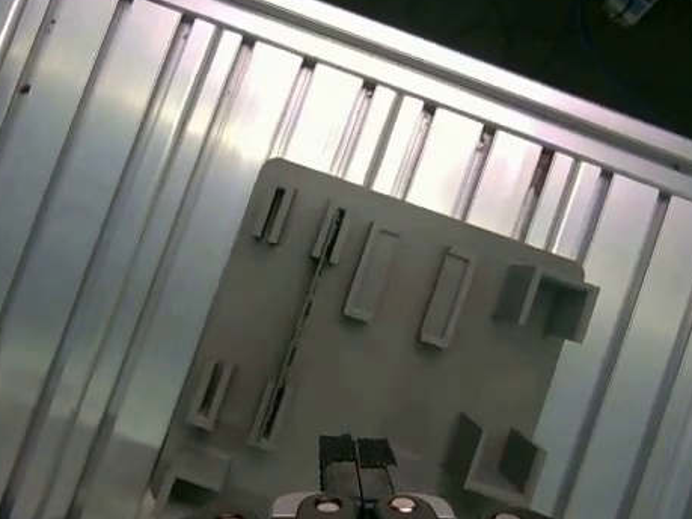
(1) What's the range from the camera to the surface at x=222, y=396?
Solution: 0.330 m, roughly.
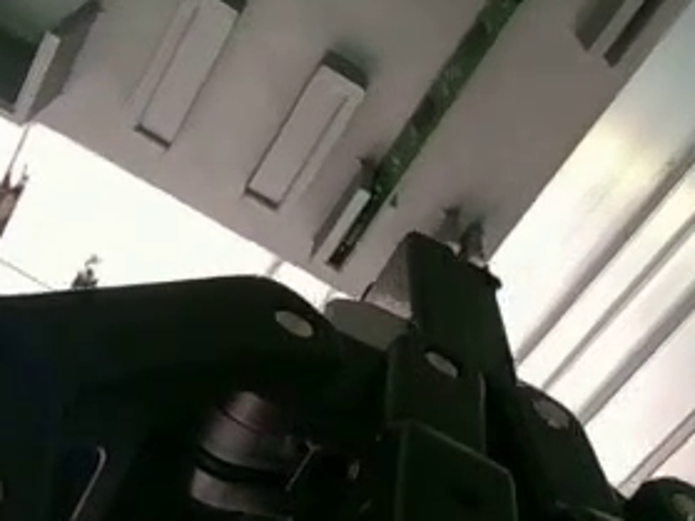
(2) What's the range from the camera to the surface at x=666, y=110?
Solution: 0.344 m, roughly.
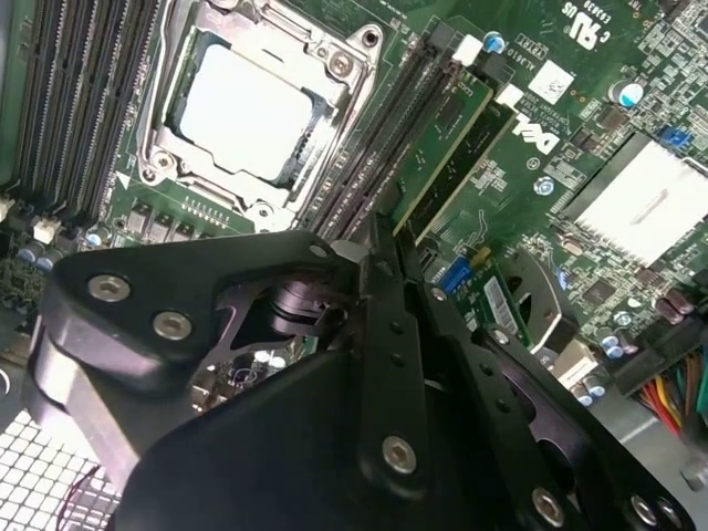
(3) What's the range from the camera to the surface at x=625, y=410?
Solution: 0.232 m, roughly.
